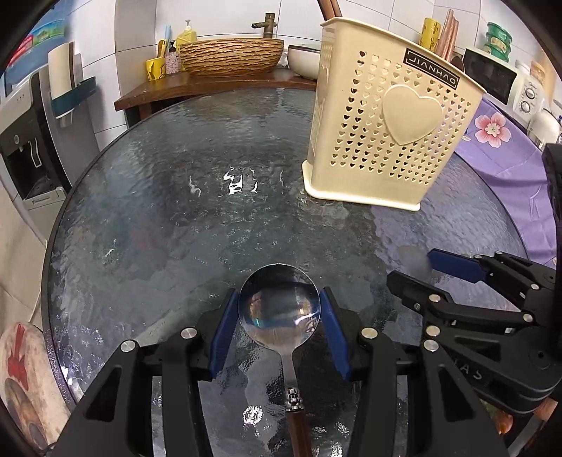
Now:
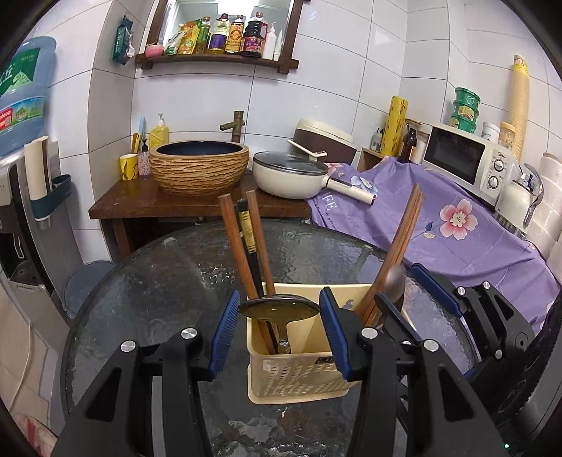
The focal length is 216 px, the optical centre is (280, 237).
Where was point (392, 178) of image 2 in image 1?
hidden
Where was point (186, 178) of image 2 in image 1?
[221, 57]
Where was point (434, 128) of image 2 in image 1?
[467, 51]
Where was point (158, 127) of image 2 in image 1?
[186, 31]
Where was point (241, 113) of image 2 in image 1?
[273, 15]
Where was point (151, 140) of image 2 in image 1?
[179, 43]
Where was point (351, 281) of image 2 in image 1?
hidden
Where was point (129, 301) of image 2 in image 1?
[160, 132]
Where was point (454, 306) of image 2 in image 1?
moved
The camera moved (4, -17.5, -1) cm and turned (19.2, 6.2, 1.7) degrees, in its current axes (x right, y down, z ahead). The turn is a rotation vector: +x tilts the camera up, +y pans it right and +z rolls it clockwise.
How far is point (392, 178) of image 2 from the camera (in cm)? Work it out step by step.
In image 1: hidden, so can't triangulate
Depth ≈ 90.0 cm
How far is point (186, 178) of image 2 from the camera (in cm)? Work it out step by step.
In image 1: (221, 57)
Lens distortion: too large to triangulate
Depth ≈ 60.9 cm
